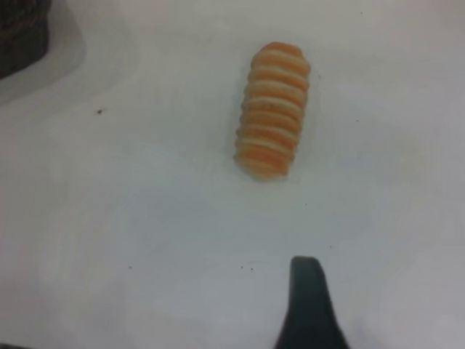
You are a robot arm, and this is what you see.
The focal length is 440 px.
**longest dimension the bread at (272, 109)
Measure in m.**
approx. 0.144 m

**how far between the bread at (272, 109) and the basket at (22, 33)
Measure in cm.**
approx. 26.3 cm

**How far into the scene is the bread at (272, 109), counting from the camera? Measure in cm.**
approx. 43.0 cm

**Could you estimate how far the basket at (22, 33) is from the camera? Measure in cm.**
approx. 44.8 cm

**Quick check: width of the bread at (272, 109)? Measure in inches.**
approx. 2.4 in

